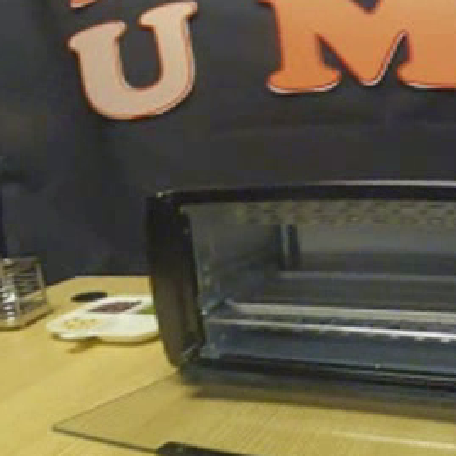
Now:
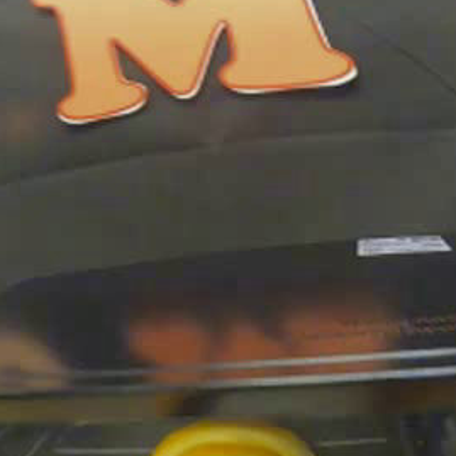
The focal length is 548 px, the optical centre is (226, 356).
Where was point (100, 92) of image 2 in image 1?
[303, 71]
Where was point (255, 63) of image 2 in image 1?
[425, 65]
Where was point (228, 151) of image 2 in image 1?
[395, 128]
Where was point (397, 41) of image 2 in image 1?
out of view
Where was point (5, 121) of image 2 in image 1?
[218, 83]
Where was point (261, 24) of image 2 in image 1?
[432, 37]
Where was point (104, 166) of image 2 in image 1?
[296, 128]
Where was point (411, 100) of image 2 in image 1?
out of view
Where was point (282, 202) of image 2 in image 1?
[436, 172]
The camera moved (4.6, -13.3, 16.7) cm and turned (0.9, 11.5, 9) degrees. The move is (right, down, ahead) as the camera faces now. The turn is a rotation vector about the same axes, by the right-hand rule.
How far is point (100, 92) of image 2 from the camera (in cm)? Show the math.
Match in image 1: (303, 71)
Lens distortion: too large to triangulate
Depth by eye ~ 59.2 cm
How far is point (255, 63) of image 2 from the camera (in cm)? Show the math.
Match in image 1: (425, 65)
Lens distortion: too large to triangulate
Depth by eye ~ 53.8 cm
